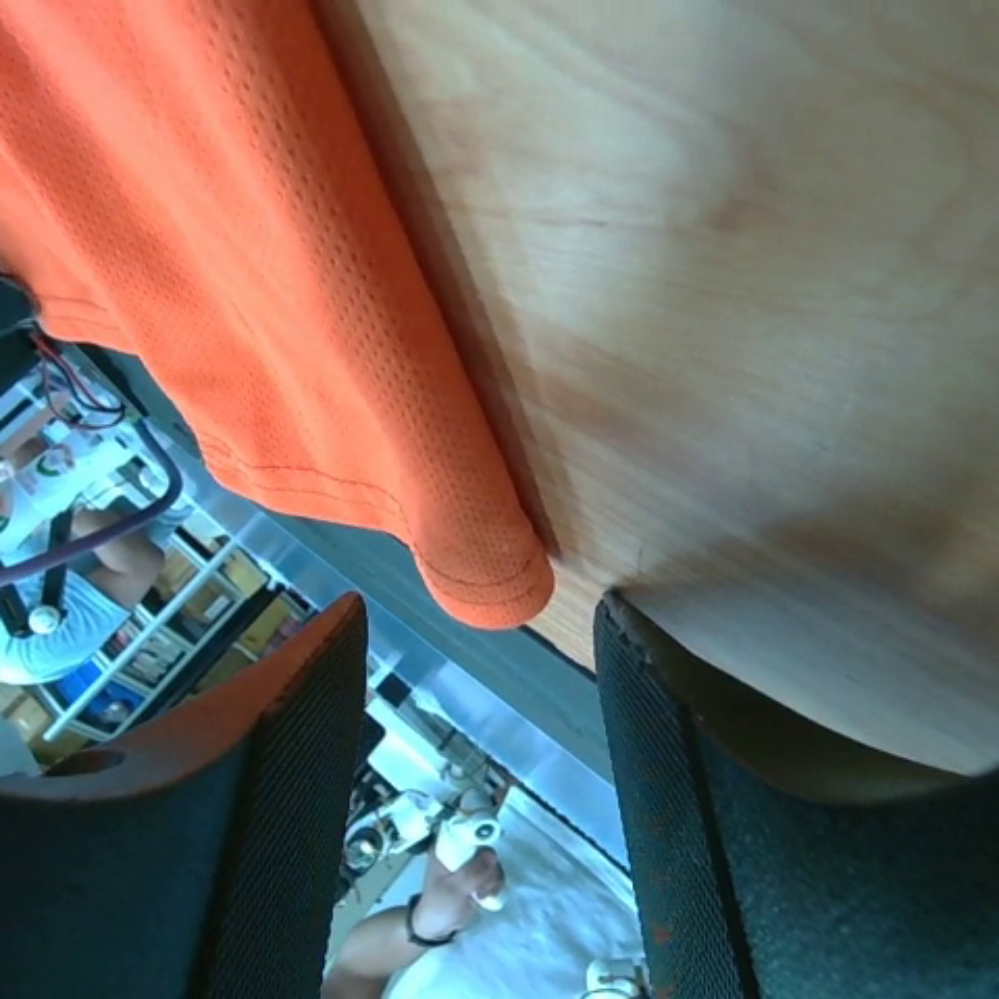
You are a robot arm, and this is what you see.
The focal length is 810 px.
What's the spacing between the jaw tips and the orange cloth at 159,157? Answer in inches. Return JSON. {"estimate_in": 3.5}
